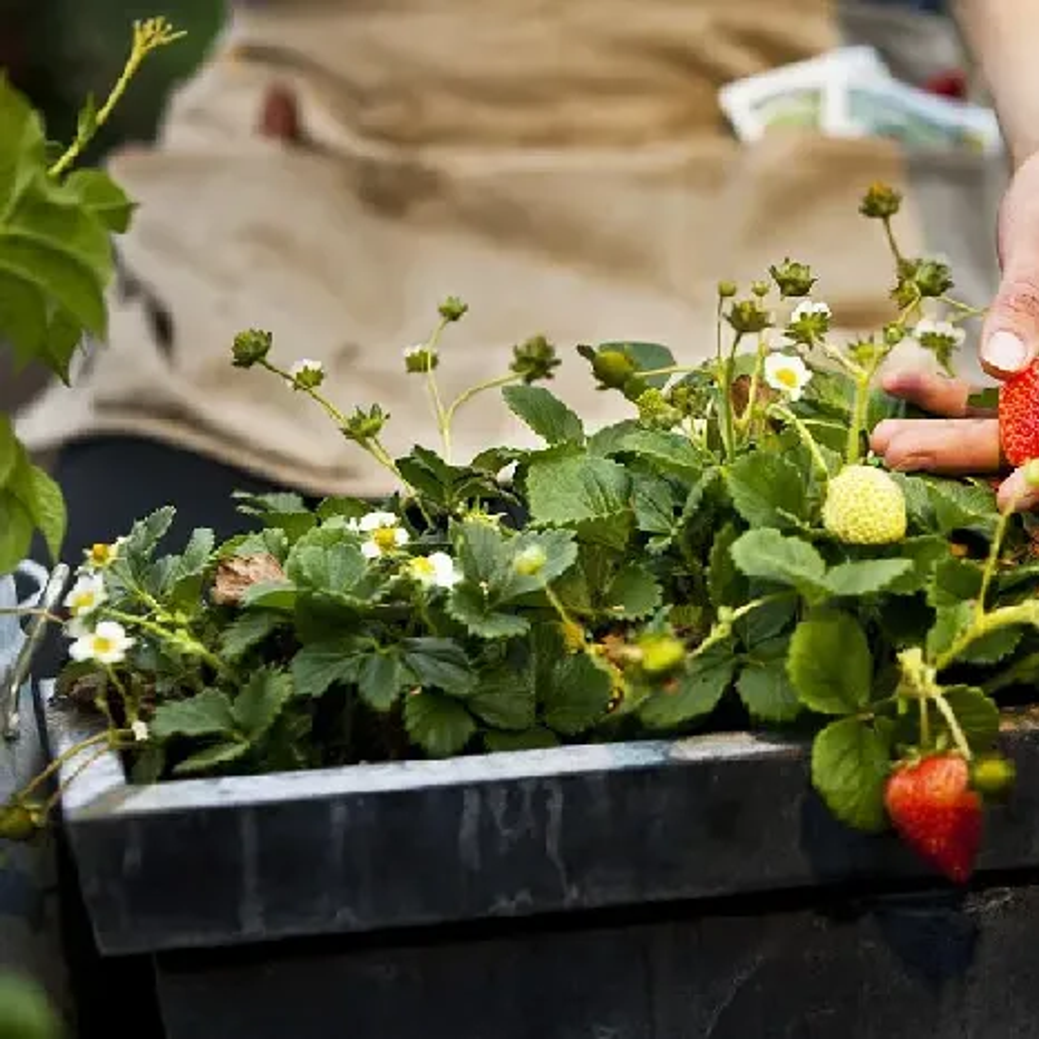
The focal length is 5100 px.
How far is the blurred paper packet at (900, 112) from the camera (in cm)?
251.4
